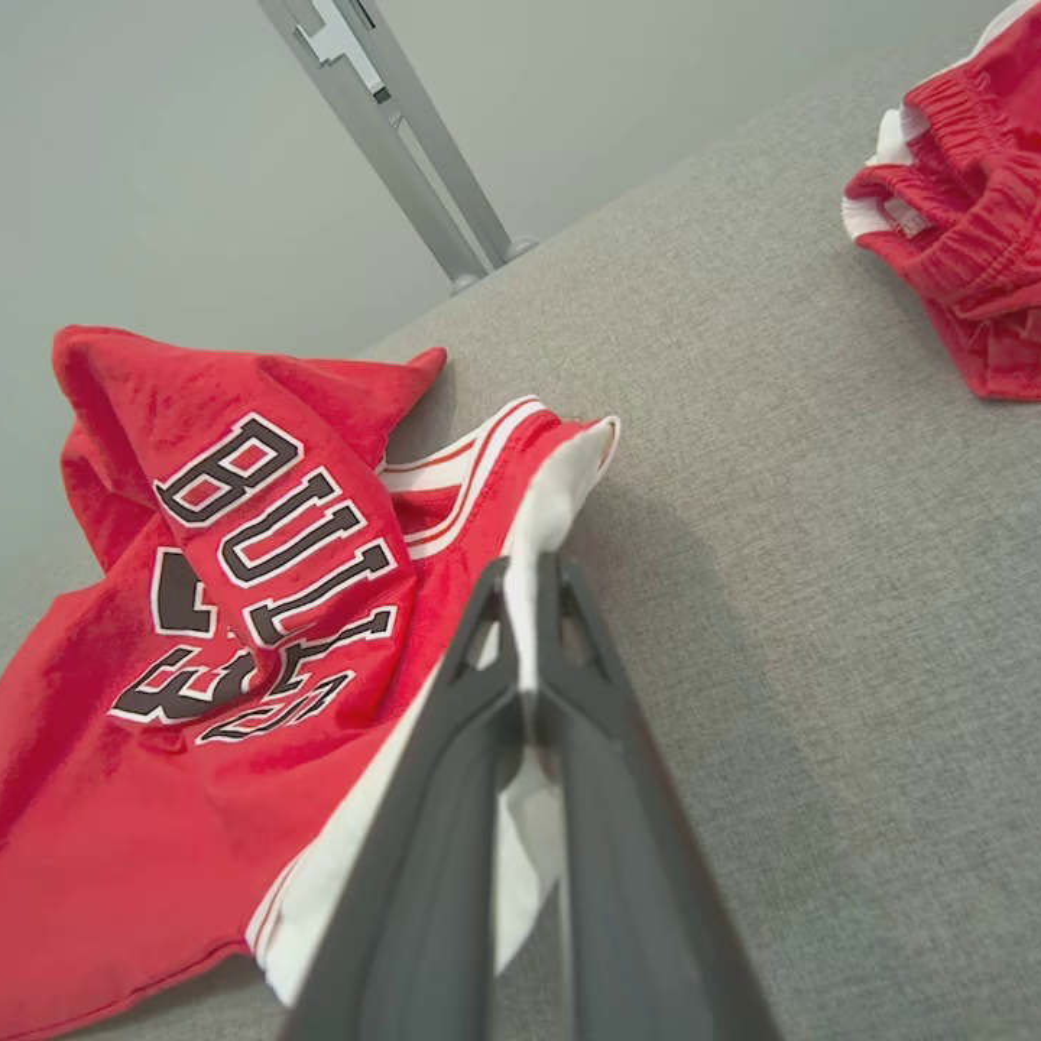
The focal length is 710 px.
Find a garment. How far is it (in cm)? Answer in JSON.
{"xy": [211, 681], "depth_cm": 28.5}
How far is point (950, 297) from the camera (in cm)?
19.5
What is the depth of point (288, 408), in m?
0.275
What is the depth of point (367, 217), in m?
0.706
